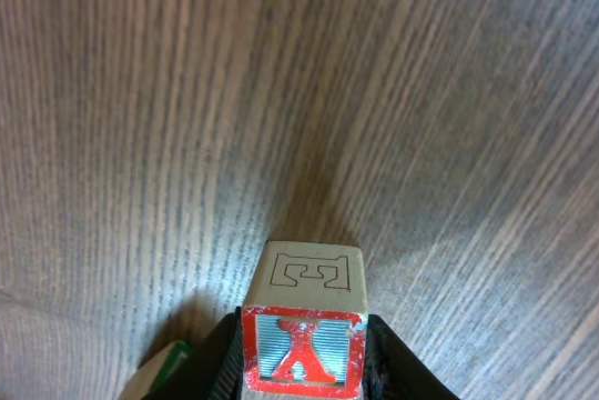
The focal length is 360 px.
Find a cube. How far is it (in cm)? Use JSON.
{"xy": [305, 312], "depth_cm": 8.4}
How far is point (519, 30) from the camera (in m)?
0.082
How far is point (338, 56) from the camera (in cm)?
8.9
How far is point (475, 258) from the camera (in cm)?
10.7
